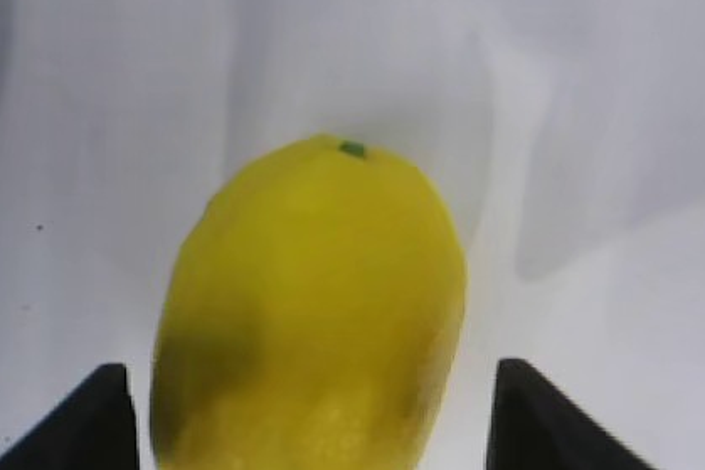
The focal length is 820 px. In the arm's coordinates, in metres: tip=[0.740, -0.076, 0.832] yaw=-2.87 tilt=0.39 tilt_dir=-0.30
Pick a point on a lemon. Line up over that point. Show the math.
Lemon: at (310, 344)
Where the gripper would land: (305, 417)
Error right in the picture ~ 0.000 m
Error up in the picture ~ 0.011 m
Picture right, in the arm's axes = (cos(yaw), sin(yaw)) = (cos(-2.87), sin(-2.87)) = (-0.963, -0.268)
Picture up, in the arm's axes = (-sin(yaw), cos(yaw)) = (0.268, -0.963)
Move = error right * picture right + error up * picture up = 0.000 * (-0.963, -0.268) + 0.011 * (0.268, -0.963) = (0.003, -0.011) m
New position = tip + move = (0.740, -0.076) + (0.003, -0.011) = (0.743, -0.087) m
Length of the move = sqrt(0.003**2 + (-0.011)**2) = 0.011 m
Lined up to begin with (within 0.02 m)? 0.011 < 0.02, so yes
